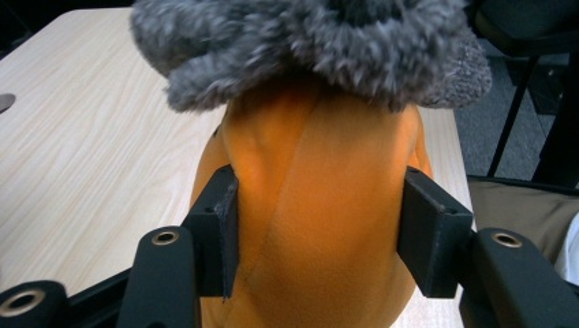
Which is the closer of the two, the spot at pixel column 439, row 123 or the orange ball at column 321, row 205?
The orange ball at column 321, row 205

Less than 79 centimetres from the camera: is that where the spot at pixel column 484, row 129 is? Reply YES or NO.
NO

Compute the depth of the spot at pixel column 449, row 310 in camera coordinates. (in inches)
Roughly 6.8 inches

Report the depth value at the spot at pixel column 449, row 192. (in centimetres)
Roughly 22.0 centimetres

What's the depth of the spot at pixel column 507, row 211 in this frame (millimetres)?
Roughly 313 millimetres

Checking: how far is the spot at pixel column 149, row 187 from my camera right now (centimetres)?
Roughly 25.4 centimetres

